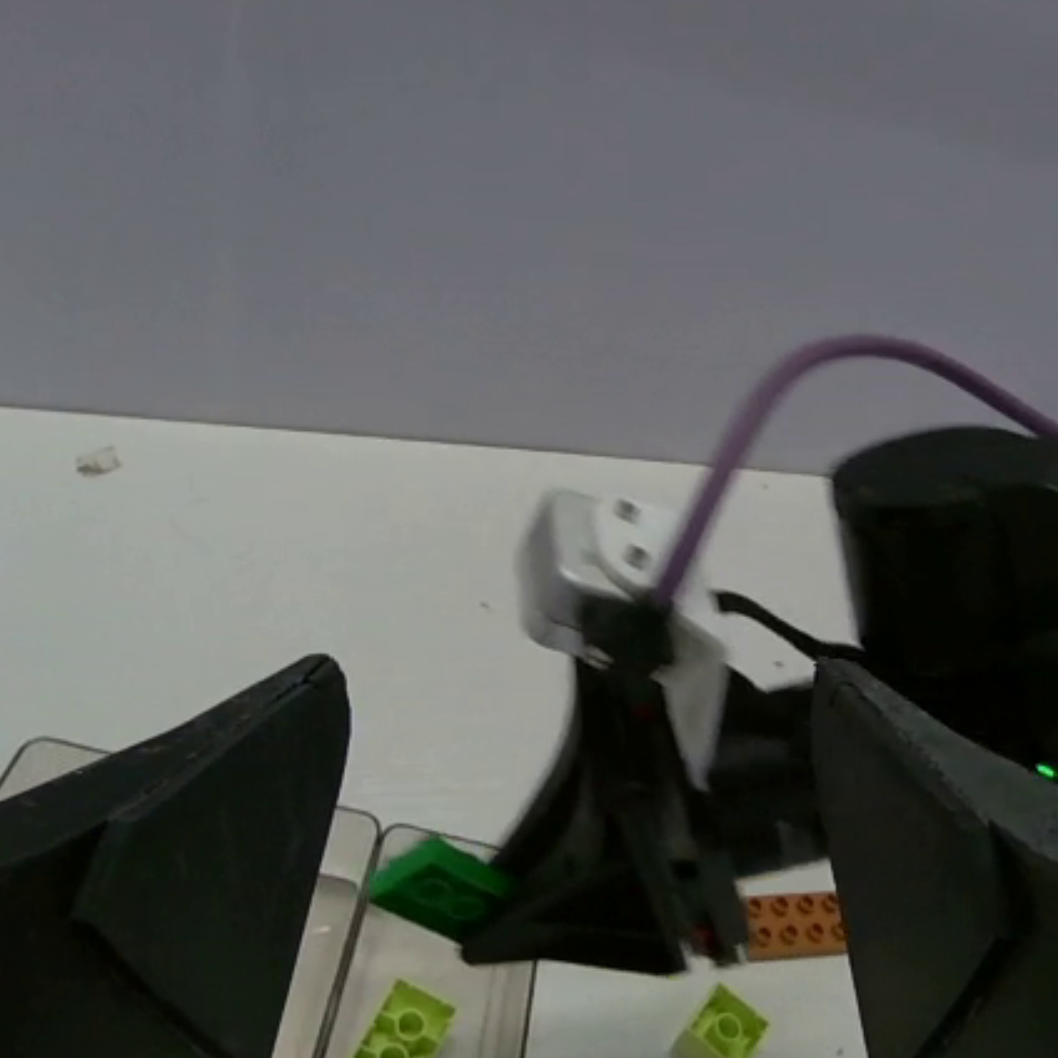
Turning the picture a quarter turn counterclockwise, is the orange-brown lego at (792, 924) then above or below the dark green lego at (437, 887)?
above
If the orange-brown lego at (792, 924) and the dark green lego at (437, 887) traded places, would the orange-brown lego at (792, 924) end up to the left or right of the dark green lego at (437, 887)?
left
